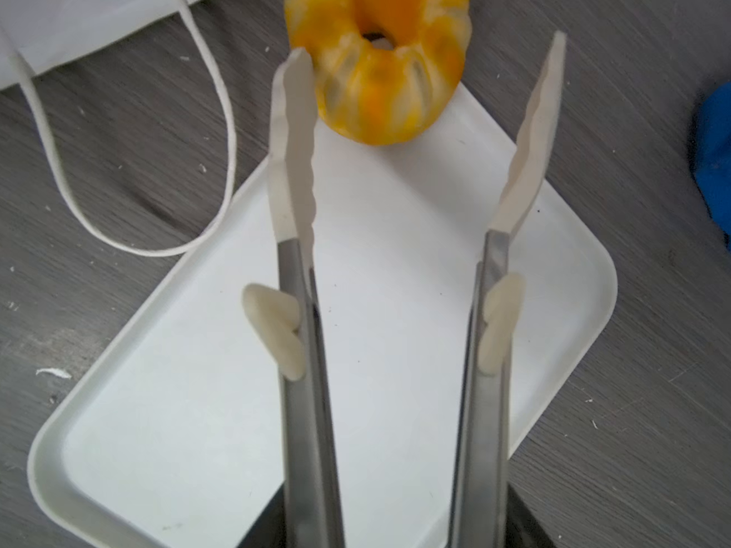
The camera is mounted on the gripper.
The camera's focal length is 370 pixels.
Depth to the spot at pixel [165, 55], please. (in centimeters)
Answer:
approx. 20.9 cm
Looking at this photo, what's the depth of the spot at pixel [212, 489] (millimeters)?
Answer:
approx. 222 mm
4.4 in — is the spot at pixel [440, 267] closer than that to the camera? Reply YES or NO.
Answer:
NO
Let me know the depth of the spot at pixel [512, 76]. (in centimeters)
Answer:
approx. 23.2 cm
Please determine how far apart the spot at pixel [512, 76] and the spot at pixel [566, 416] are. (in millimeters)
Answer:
approx. 218 mm
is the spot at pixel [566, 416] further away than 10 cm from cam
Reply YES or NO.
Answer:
YES
